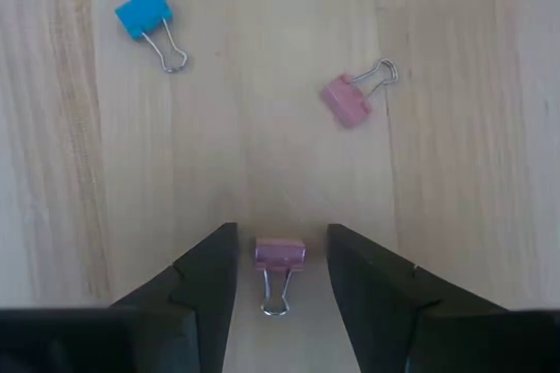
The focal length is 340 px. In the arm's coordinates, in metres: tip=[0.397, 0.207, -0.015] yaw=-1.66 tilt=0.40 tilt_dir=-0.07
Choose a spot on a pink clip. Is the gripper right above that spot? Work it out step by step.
Pink clip: at (280, 256)
Where the gripper would land: (287, 242)
Offset right in the picture ≈ -0.004 m
Offset up in the picture ≈ -0.001 m
Picture right, in the arm's axes = (cos(yaw), sin(yaw)) = (cos(-1.66), sin(-1.66)) = (-0.089, -0.996)
Picture up, in the arm's axes = (-sin(yaw), cos(yaw)) = (0.996, -0.089)
Move = offset right · picture right + offset up · picture up = -0.004 · (-0.089, -0.996) + (-0.001) · (0.996, -0.089) = (-0.001, 0.004) m
Target = tip + move = (0.397, 0.207) + (-0.001, 0.004) = (0.396, 0.211) m
Length of the move = √((-0.001)² + 0.004²) = 0.004 m
Lined up (within 0.02 m)? 0.004 < 0.02, so yes
